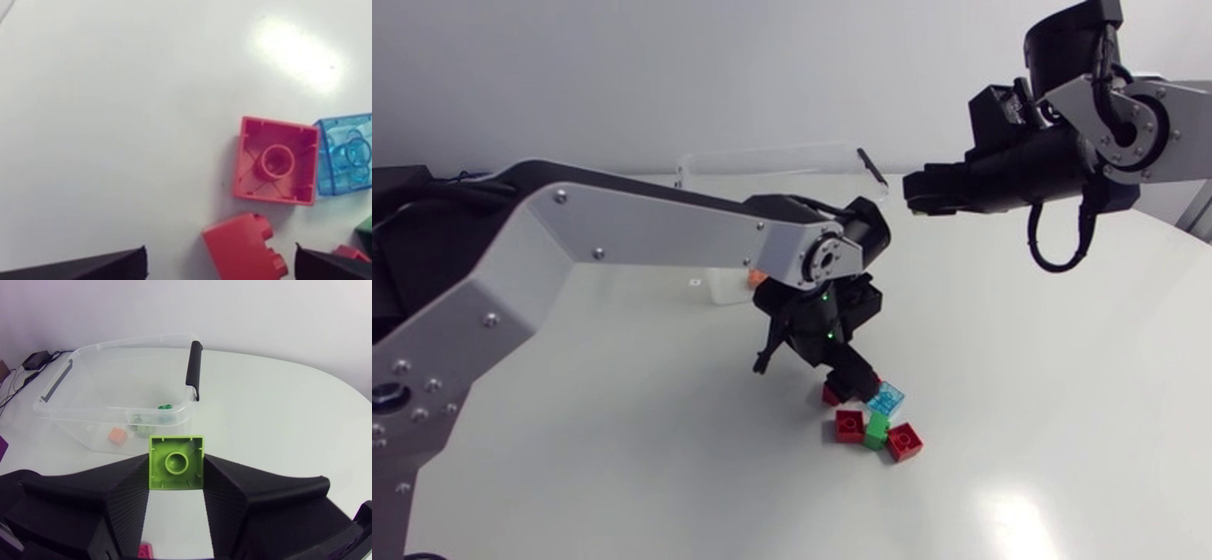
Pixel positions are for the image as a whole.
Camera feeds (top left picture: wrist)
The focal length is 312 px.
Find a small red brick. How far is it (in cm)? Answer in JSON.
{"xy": [244, 260], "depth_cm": 10.7}
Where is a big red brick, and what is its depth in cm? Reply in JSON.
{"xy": [276, 160], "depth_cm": 12.5}
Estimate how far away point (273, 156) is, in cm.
12.5
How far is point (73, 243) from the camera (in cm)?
13.6
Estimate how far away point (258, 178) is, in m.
0.124
